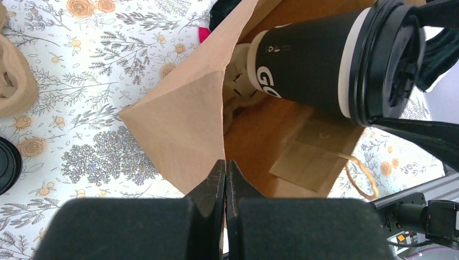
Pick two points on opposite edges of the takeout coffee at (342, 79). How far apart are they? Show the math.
True span ≈ 7.7 cm
Edges: (327, 17), (353, 121)
Apparent span = sqrt((353 - 327)^2 + (121 - 17)^2) = 107 px
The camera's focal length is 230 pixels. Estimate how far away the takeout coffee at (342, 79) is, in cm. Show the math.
Distance = focal length * true span / apparent span = 230 * 7.7 / 107 = 16.6 cm
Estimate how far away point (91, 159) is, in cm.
36.2
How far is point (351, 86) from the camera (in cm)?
14.8
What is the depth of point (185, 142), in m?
0.197
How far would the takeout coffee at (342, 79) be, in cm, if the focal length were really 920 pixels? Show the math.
Distance = focal length * true span / apparent span = 920 * 7.7 / 107 = 66.2 cm
